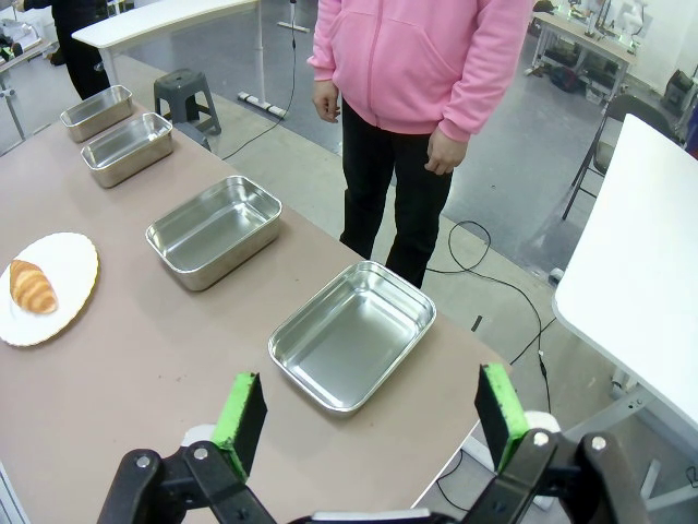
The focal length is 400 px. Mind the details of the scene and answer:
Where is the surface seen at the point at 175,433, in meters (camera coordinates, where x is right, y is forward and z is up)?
(-0.202, 0.398, -0.189)

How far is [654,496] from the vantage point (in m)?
1.020

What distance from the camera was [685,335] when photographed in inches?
20.73

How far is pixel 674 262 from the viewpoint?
2.109 feet

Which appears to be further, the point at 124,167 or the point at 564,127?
the point at 564,127

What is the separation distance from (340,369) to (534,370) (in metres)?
1.272

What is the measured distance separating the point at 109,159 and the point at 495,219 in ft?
5.972

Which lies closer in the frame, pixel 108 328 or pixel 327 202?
pixel 108 328

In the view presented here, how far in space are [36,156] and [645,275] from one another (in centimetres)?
137.7

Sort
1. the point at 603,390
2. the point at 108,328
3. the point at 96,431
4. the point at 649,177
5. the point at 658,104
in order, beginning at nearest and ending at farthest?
1. the point at 96,431
2. the point at 108,328
3. the point at 649,177
4. the point at 603,390
5. the point at 658,104

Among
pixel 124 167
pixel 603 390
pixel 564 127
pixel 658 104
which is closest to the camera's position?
pixel 124 167

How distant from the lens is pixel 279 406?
1.420 ft

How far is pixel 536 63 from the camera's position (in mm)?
3505

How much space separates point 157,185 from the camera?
2.171 ft

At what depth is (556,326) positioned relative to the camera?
158.0 centimetres

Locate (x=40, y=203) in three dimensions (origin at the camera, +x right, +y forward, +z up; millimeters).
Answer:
(-630, 619, 136)

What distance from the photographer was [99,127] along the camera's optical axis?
0.767 m

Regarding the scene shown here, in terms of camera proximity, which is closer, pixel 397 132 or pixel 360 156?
pixel 397 132

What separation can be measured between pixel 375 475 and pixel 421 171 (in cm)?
81.1

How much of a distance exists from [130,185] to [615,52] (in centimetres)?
382.6

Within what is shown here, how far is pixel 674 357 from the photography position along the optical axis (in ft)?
1.634

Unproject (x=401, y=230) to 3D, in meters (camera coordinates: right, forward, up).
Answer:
(0.170, 1.266, 0.128)

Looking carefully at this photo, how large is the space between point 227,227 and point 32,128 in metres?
3.266
